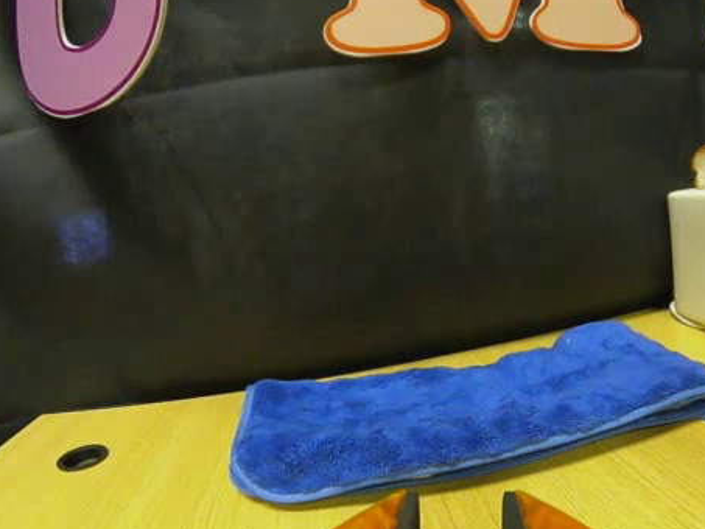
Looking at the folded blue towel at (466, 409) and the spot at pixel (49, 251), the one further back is the spot at pixel (49, 251).
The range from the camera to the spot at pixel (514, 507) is 0.129 m.
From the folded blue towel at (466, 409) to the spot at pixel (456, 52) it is 0.352 m.
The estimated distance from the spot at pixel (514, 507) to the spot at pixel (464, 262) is 0.353 m.
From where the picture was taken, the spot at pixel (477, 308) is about 0.477 m away.
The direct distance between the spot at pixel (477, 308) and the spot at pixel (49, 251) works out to 0.446 m.
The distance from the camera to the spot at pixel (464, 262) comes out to 0.465 m.
